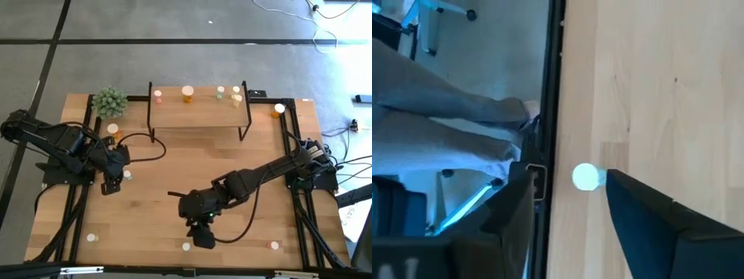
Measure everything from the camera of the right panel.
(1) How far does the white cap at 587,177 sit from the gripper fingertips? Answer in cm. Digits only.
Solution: 14.5
